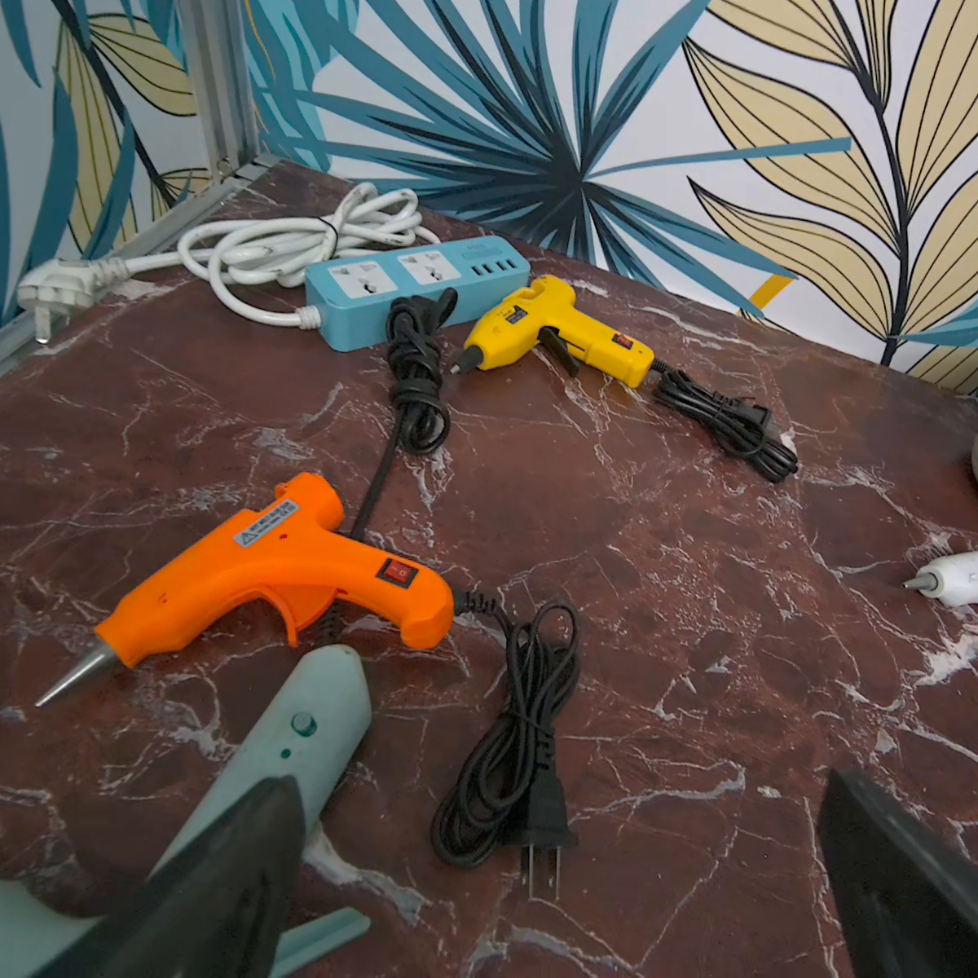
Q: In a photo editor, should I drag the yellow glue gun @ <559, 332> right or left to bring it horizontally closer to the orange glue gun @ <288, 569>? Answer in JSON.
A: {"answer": "left"}
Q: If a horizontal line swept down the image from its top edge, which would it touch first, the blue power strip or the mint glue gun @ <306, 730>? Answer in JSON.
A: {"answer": "the blue power strip"}
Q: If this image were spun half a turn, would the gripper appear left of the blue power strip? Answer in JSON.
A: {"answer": "yes"}
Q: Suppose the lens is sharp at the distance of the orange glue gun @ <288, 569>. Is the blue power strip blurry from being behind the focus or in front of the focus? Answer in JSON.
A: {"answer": "behind the focus"}
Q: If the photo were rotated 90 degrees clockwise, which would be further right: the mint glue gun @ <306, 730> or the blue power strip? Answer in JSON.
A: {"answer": "the blue power strip"}
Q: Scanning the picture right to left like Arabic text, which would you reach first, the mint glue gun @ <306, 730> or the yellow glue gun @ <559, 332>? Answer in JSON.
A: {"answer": "the yellow glue gun"}
